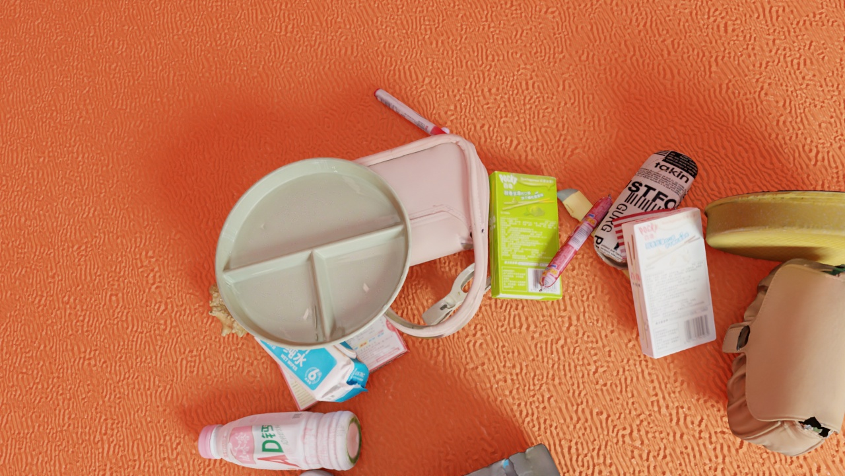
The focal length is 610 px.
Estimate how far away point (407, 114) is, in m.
0.812
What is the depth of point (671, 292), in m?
0.672
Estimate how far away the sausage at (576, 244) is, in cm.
73.3
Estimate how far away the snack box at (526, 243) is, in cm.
74.9
